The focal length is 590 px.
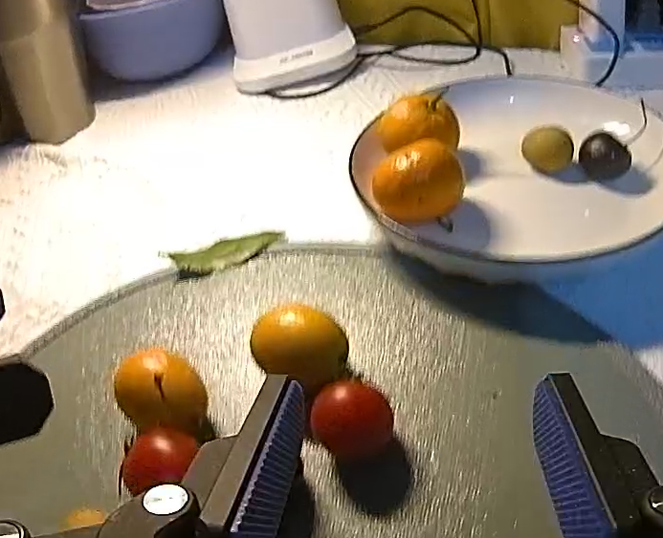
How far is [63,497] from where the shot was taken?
202mm

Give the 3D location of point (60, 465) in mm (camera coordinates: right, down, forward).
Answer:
(-112, 80, 214)

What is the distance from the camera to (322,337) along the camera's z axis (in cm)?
21.0

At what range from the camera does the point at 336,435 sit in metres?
0.187

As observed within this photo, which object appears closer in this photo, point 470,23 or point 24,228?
point 24,228

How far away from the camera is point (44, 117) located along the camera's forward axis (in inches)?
16.42

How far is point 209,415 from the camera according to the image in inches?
8.85

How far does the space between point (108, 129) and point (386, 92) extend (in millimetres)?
222

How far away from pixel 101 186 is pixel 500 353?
0.281 m

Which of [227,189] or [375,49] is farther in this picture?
[375,49]

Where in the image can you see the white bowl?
(628, 221)

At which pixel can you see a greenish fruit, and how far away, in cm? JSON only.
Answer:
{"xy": [548, 149], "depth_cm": 28.8}

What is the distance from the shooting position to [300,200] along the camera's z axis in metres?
0.329

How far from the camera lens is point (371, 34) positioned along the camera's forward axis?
19.36 inches

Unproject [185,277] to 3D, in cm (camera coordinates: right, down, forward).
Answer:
(-7.4, 0.5, 29.0)

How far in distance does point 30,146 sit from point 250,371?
1.033 feet

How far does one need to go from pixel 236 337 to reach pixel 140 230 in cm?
11.4

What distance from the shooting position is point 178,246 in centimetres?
31.3
